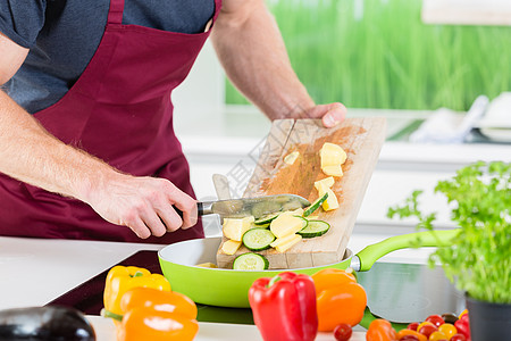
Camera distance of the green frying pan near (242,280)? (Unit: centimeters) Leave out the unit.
155.9
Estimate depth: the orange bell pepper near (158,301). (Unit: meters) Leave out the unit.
1.413
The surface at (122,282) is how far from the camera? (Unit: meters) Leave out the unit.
1.538
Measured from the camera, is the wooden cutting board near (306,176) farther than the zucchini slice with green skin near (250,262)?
yes
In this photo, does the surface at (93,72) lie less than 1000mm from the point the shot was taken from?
no
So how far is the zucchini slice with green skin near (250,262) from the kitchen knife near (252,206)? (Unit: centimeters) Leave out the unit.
13.2
